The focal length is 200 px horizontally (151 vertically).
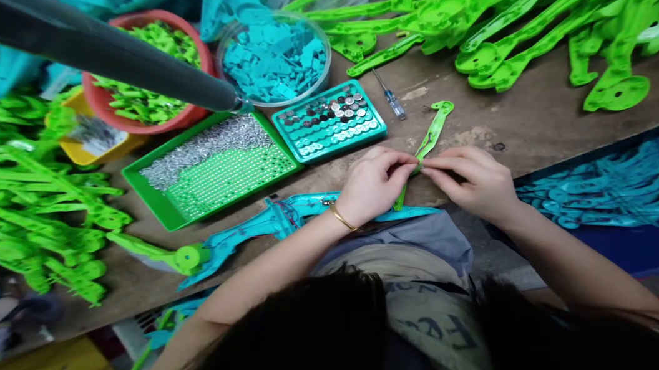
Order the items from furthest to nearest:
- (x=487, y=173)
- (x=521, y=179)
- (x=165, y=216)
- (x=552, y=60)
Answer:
(x=521, y=179) > (x=165, y=216) > (x=552, y=60) > (x=487, y=173)

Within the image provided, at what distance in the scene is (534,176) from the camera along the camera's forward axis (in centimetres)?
47.7

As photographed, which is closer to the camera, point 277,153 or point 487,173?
point 487,173

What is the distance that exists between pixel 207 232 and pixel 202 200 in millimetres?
81

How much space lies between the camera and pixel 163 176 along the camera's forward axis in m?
0.381

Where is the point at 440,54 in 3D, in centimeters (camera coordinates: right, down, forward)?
(14.4, -22.7, 22.5)

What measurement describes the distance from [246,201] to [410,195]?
258 mm

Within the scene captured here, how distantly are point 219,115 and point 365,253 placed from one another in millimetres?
368

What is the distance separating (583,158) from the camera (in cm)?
42.0

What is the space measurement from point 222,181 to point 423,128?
32.5cm

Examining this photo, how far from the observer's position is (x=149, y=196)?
374mm

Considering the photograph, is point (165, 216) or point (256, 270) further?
point (165, 216)

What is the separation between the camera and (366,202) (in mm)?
196

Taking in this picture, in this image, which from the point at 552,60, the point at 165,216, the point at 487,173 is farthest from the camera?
the point at 165,216

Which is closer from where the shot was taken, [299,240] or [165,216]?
[299,240]

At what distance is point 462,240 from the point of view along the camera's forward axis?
37.1cm

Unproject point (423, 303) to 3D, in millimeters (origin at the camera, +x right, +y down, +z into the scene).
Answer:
(99, 163, 200)

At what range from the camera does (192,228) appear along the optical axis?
1.324 feet

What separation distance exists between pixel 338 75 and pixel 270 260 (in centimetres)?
32.7

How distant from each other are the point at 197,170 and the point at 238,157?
0.261 feet

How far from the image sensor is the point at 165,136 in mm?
367

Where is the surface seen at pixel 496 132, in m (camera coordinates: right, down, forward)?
(0.218, -0.091, 0.218)

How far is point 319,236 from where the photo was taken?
215 millimetres
